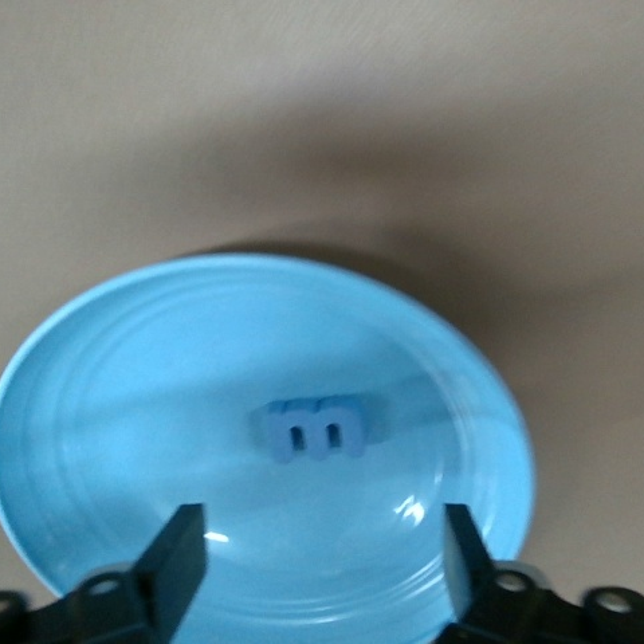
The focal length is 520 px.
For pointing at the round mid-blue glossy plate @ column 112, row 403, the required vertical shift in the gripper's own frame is up.
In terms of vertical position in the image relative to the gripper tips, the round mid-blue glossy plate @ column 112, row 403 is further up.
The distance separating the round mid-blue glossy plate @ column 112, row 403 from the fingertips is 0.091 meters.
